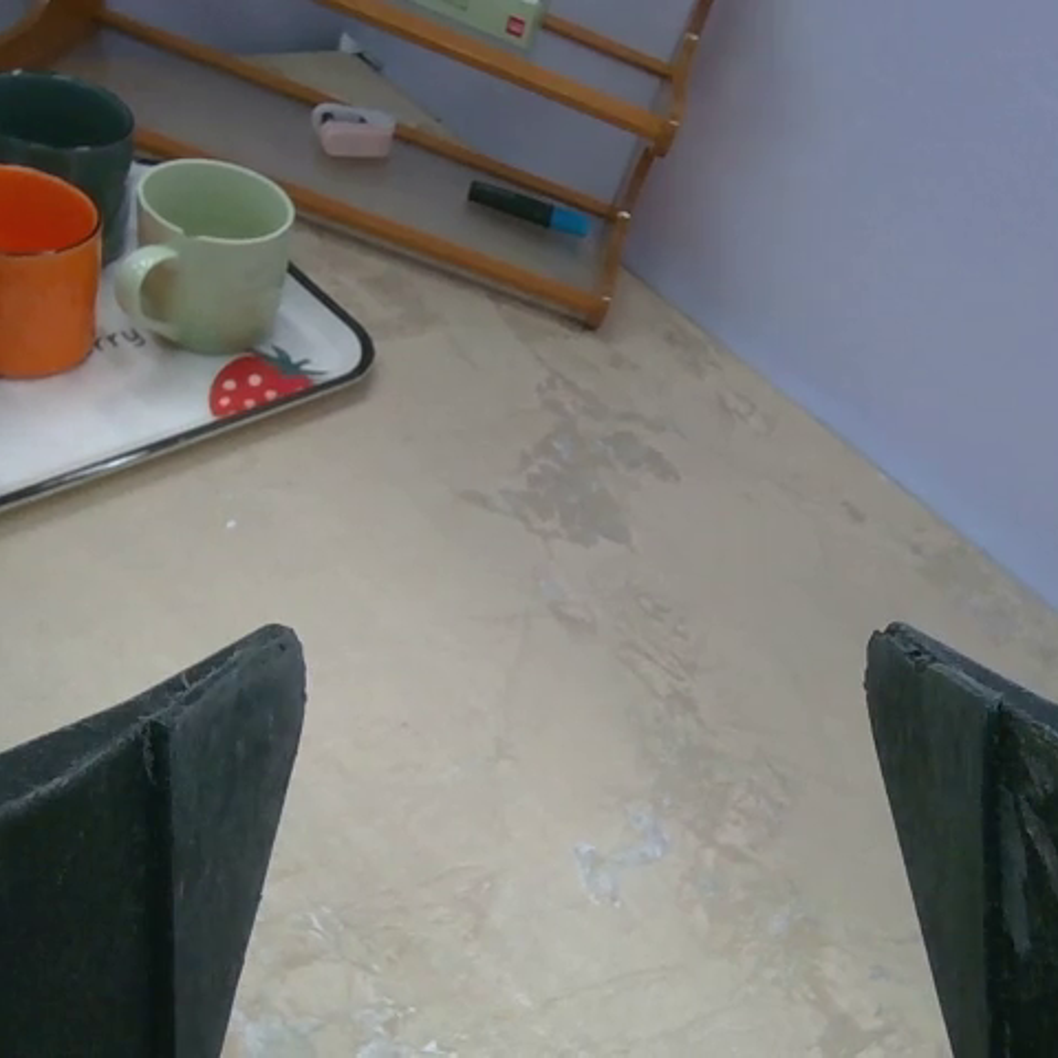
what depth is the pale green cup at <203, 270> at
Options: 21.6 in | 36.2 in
21.6 in
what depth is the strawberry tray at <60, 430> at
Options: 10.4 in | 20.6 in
20.6 in
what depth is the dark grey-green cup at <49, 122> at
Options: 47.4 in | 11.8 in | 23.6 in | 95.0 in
23.6 in
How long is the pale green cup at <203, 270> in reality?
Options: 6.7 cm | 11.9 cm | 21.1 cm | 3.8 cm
11.9 cm
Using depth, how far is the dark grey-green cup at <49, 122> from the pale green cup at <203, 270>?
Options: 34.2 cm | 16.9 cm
16.9 cm
